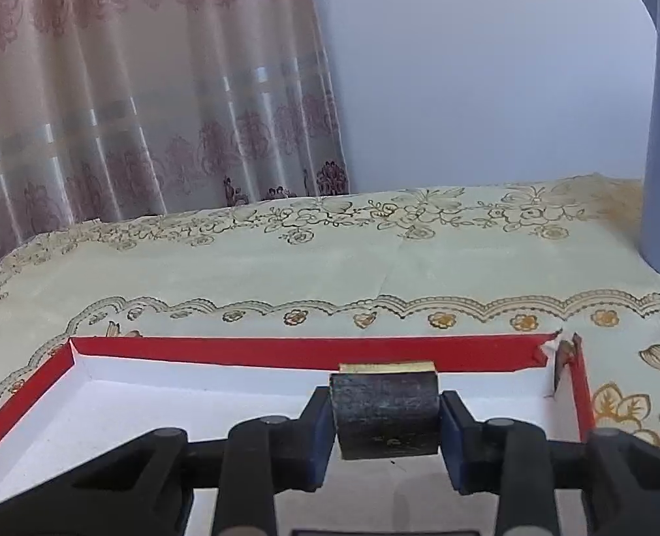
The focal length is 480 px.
Prompt: Estimate how far from the lens the curtain at x=74, y=63 is. Use mm. Answer in JSON.
Response: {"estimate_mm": 868}

Prompt: Estimate the distance that separates the spot at pixel x=303, y=312 and the curtain at x=74, y=63. Use mm. Answer in JSON.
Response: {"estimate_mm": 874}

Prompt: Would the spot at pixel x=229, y=106 be more than 2700 millimetres from the camera in this shot? Answer in JSON.
Response: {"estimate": false}

Prompt: For the spot at pixel x=438, y=162 and the spot at pixel x=411, y=238, how much farther from the camera is the first in mm? Answer in JSON.
Response: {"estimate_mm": 743}

Prompt: Could you work out the distance between the spot at pixel x=380, y=0 and the spot at pixel x=411, y=238 in mm? Answer in JSON.
Response: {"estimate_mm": 899}

